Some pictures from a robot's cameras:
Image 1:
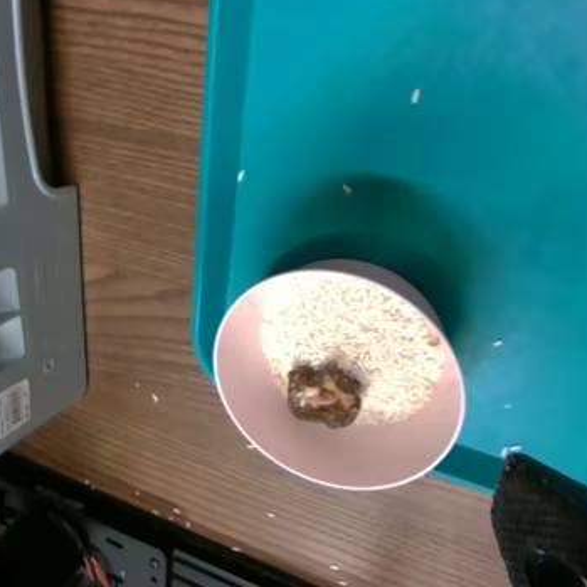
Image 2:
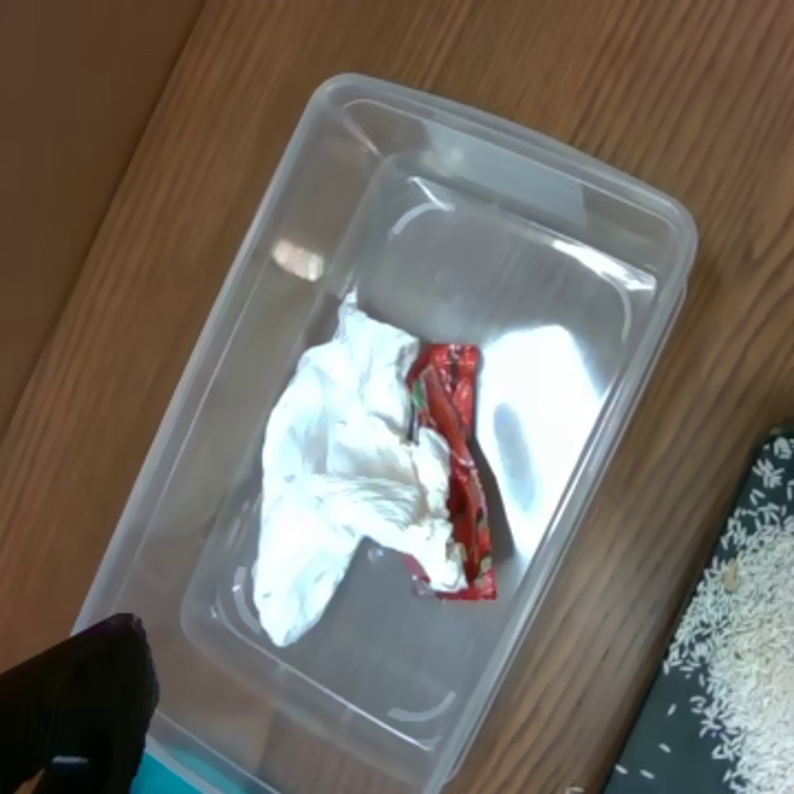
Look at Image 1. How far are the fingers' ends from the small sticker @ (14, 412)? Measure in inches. 11.2 inches
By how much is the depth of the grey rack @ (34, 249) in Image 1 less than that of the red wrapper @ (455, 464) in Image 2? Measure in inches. 2.1 inches
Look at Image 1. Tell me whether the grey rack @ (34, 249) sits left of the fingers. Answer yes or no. Yes
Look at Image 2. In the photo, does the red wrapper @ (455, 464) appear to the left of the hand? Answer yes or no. Yes
